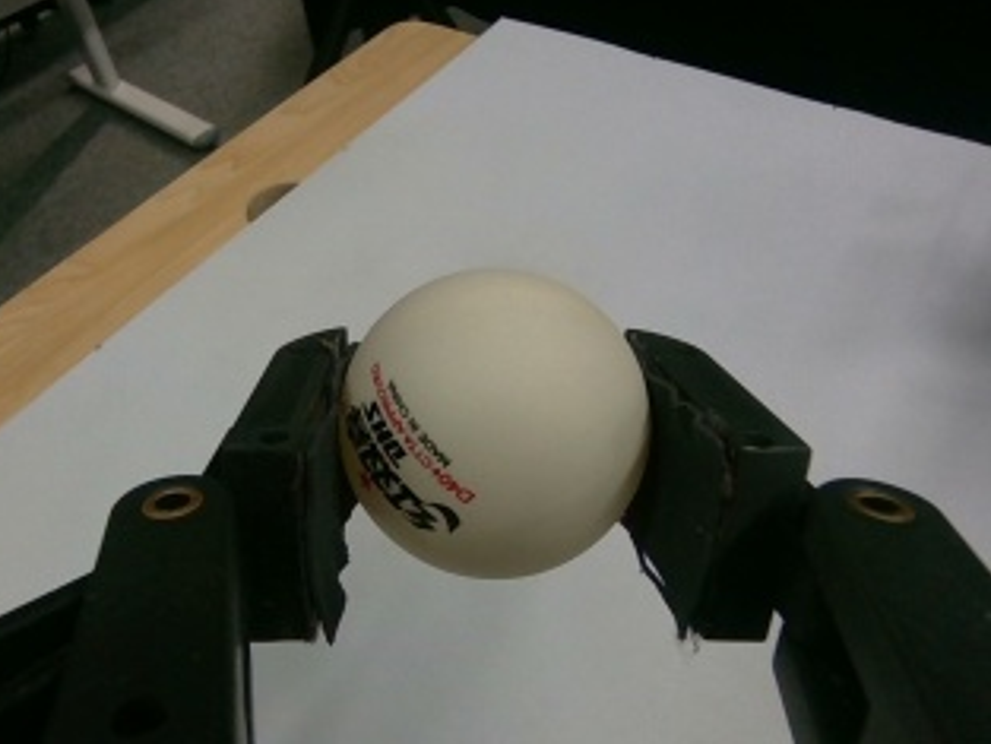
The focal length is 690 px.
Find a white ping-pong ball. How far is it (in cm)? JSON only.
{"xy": [492, 387], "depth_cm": 8.2}
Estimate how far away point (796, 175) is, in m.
0.404
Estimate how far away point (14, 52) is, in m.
1.816
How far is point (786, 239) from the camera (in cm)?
37.2
